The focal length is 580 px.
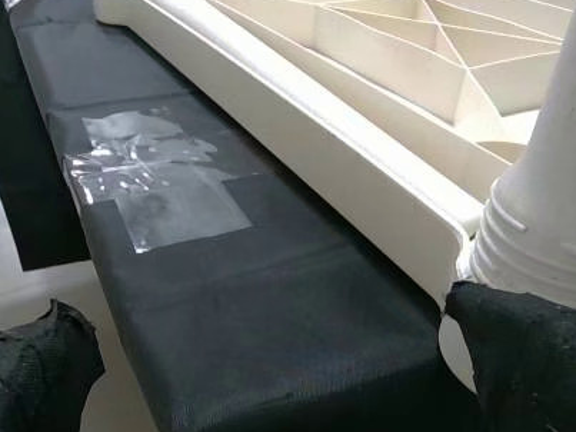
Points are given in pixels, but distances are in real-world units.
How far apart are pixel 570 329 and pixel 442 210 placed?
13.7 cm

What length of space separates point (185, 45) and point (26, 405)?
0.369 meters

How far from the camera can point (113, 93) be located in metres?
0.387

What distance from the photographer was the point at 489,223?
0.178m

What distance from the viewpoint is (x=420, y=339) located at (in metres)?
0.201

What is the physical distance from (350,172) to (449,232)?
62mm

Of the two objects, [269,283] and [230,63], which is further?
[230,63]

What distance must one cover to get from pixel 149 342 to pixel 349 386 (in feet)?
0.231

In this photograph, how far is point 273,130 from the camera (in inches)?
12.29

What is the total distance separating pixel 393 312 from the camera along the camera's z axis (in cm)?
21.3

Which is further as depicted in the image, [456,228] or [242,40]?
[242,40]

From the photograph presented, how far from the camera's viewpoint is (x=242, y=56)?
1.162ft

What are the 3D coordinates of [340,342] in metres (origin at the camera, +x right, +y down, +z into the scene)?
(0.018, 0.043, 0.198)

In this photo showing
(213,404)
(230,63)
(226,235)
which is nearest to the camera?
(213,404)

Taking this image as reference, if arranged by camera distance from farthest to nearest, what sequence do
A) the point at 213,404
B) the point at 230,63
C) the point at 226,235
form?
the point at 230,63 → the point at 226,235 → the point at 213,404

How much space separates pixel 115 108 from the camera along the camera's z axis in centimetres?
36.9

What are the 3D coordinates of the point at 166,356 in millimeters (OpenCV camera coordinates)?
(-41, 47, 191)

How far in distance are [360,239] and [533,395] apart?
0.175m

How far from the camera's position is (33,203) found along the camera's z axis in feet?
3.213

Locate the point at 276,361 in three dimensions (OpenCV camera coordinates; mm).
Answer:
(-4, 48, 189)

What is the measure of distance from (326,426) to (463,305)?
9.7cm

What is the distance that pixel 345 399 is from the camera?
0.183 meters

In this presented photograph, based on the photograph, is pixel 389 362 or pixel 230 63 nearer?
pixel 389 362
